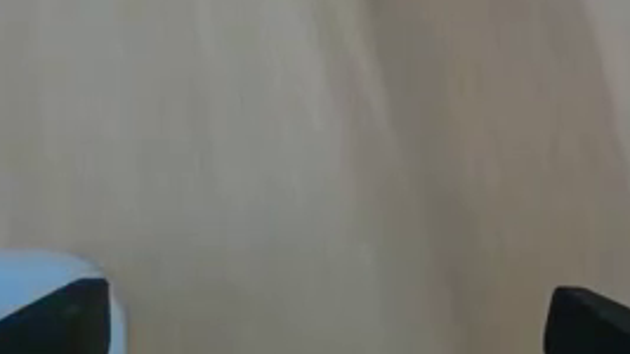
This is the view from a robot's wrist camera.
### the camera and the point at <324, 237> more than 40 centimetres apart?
Nope

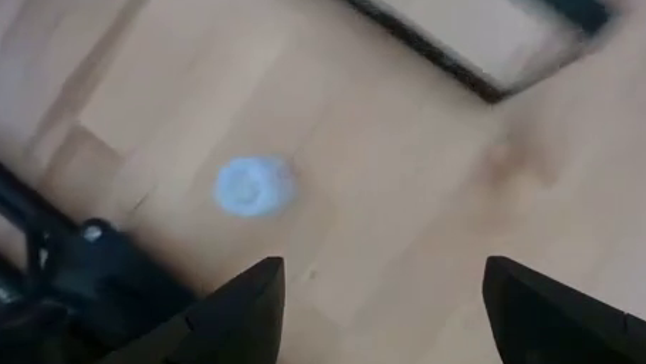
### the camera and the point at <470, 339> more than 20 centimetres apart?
Yep

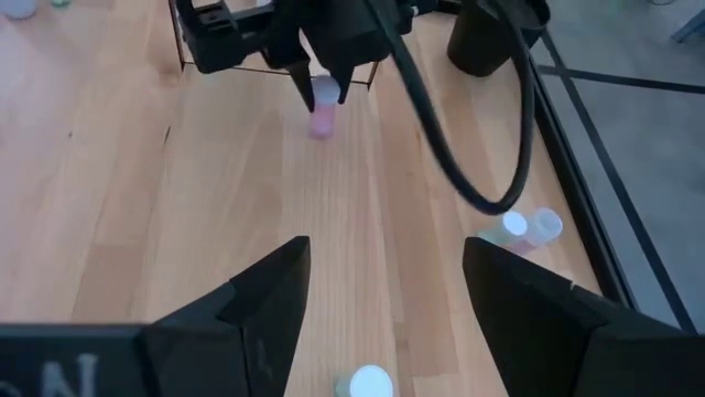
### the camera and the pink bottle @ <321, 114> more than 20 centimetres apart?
Yep

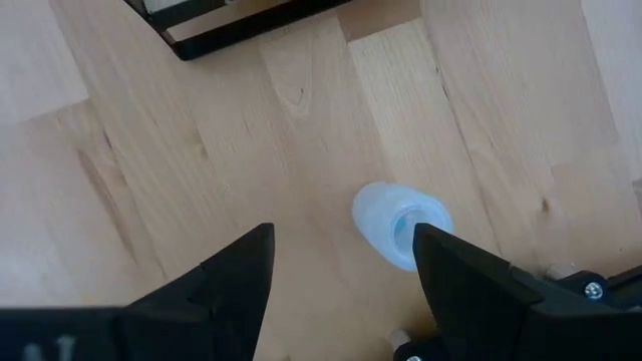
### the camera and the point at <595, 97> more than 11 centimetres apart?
Yep

